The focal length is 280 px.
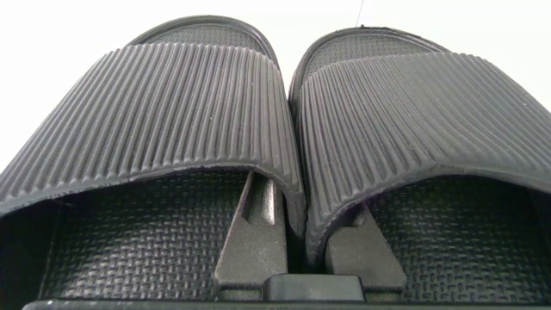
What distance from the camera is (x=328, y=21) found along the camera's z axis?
41.8cm

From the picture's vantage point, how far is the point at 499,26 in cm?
38.7

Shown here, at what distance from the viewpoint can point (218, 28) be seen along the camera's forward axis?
14.9cm

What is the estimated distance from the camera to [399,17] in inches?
16.64

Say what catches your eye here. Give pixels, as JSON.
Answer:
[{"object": "black rubber slide slippers", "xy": [190, 112]}]

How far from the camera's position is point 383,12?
16.98 inches

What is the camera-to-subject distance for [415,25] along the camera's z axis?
16.28 inches
